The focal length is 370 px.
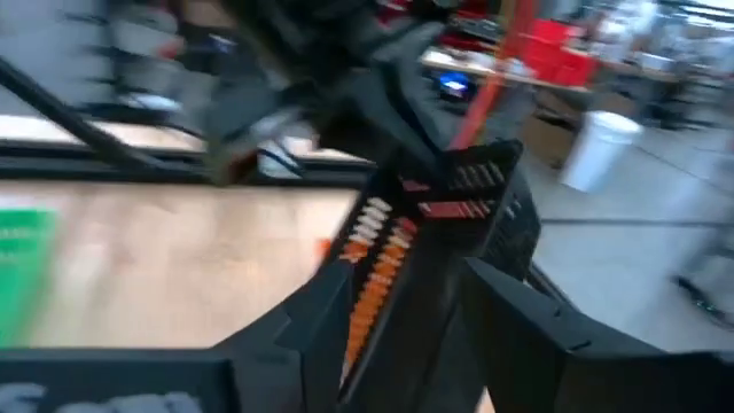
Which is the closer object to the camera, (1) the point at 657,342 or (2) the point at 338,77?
(2) the point at 338,77

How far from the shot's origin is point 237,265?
41.1 centimetres

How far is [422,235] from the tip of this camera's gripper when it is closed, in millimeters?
123

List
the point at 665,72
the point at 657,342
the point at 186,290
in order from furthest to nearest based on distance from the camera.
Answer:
the point at 665,72
the point at 657,342
the point at 186,290

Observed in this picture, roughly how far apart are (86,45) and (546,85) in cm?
291.7

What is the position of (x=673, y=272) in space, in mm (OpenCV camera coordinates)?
(1888, 393, 2287)

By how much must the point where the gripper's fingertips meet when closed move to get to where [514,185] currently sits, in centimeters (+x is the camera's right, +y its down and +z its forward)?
(6.0, -3.0, 7.2)

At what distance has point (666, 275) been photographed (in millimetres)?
2246

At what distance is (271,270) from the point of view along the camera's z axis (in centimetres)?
41.5

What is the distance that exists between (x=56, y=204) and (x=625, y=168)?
14.703 feet

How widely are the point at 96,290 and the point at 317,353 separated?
14.76 inches

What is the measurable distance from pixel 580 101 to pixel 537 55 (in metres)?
0.945

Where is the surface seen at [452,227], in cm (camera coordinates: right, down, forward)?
(4.8, 1.1, 21.8)

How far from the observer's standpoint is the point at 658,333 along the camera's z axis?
1.787 metres

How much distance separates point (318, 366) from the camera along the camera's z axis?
0.221 feet

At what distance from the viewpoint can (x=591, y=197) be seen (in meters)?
2.987

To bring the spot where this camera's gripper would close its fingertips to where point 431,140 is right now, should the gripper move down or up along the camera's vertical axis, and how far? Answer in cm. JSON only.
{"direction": "up", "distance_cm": 5.5}

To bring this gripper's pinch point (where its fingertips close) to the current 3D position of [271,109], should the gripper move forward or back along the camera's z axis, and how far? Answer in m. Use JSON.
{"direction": "forward", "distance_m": 0.064}

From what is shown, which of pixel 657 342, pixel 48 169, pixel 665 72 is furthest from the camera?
pixel 665 72

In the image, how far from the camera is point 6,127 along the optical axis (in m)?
0.524

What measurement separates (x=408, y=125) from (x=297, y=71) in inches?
2.45

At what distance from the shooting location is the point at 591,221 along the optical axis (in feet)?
8.653

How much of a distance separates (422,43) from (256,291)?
0.291m

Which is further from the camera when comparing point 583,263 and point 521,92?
point 521,92

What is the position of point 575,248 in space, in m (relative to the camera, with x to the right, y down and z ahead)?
(1.263, 0.241, 2.277)

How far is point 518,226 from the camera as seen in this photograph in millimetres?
186

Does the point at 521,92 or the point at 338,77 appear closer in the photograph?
the point at 338,77
